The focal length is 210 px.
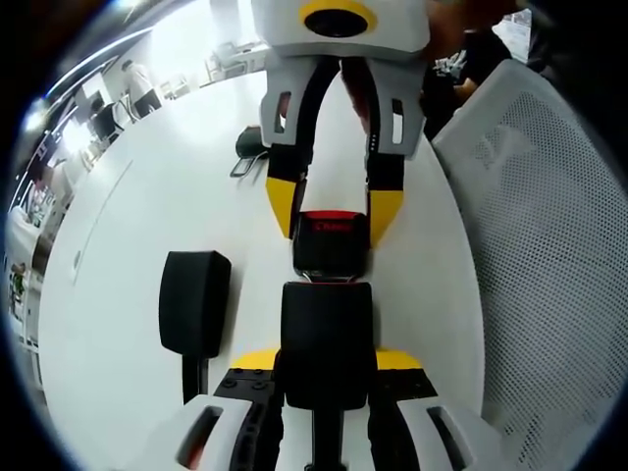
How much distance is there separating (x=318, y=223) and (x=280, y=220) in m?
0.03

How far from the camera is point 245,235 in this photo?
0.527 ft

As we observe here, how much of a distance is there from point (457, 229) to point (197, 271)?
20.9 centimetres

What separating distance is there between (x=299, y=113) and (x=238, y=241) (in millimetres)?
107

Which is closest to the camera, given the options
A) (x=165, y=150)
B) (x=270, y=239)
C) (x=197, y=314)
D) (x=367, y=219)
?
(x=197, y=314)

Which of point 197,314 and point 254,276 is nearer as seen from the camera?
point 197,314

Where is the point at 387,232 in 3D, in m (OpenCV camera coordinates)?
(0.049, -0.015, 0.159)

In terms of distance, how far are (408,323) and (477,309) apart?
0.207 ft

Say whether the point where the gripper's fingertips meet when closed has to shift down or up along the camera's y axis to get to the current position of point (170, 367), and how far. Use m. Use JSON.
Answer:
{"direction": "down", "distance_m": 0.033}

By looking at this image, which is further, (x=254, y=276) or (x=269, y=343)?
(x=254, y=276)

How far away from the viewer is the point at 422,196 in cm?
17.6

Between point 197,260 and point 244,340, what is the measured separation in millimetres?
62

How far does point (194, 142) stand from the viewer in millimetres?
241

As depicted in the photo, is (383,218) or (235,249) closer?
(383,218)

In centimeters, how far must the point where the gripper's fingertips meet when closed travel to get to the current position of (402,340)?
4.8

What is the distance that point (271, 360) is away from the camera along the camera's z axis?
8.6cm

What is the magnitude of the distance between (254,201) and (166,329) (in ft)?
0.42

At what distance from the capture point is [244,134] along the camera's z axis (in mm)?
196

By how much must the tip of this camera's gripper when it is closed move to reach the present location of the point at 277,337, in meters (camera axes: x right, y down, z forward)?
(-0.035, -0.002, 0.010)

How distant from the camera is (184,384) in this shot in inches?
3.96

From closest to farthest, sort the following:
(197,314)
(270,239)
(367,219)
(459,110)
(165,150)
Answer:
(197,314), (367,219), (270,239), (459,110), (165,150)

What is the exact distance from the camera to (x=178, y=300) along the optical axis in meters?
0.11

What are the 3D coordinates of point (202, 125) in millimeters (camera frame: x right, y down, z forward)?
(-216, -224, 270)

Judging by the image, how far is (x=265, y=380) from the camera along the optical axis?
0.229ft

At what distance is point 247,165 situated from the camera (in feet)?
0.66

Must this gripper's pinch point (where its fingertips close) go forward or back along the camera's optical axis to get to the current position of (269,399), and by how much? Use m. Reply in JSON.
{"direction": "back", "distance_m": 0.058}

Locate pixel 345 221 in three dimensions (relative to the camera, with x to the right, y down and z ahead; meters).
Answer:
(0.014, -0.020, 0.134)
